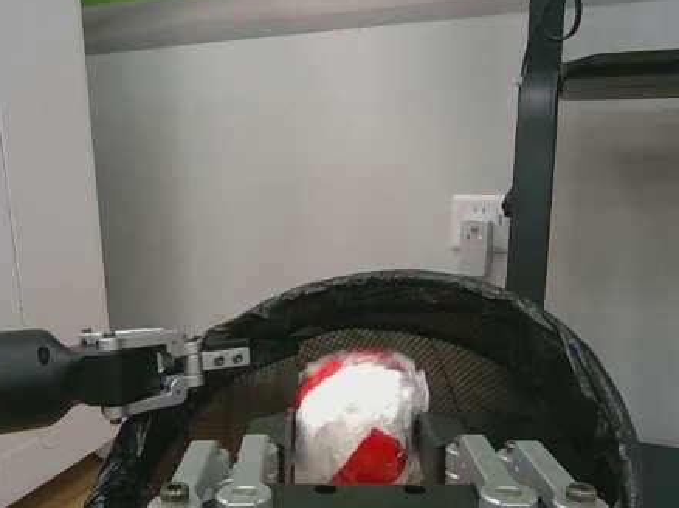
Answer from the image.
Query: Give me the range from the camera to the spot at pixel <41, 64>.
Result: 792 mm
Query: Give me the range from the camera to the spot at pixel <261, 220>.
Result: 1088 mm
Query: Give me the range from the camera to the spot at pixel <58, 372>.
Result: 276 mm
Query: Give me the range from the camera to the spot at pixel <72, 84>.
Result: 847 mm
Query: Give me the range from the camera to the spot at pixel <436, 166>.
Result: 958 mm
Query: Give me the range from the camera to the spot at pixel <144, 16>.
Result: 1103 mm
